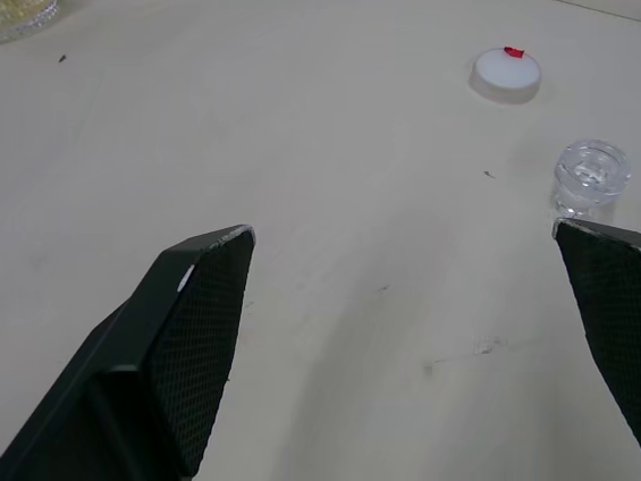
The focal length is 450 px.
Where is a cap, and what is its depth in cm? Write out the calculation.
Position in the image: (505, 73)
Opposite edges: (474, 64), (538, 86)
Size in the image = sqrt((538 - 474)^2 + (86 - 64)^2) = 68 px
Real size ≈ 3.8 cm
Distance from the camera = focal length * real size / size in the image = 450 * 3.8 / 68 = 25.1 cm
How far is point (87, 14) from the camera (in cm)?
29.9
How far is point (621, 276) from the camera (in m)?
0.076
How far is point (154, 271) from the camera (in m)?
0.071
